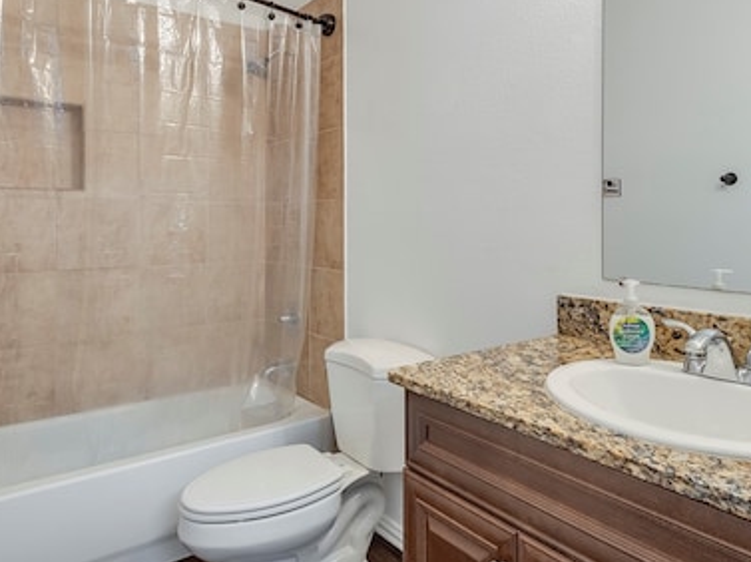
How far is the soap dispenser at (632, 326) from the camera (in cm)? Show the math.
Edges: (632, 279), (631, 364)
Actual span ≈ 16.8 cm
Span in pixels = √((632 - 631)² + (364 - 279)²) = 85 px
Focal length ≈ 550 px
Depth = focal length × actual span / span in pixels = 550 × 16.8 / 85 = 108.7 cm
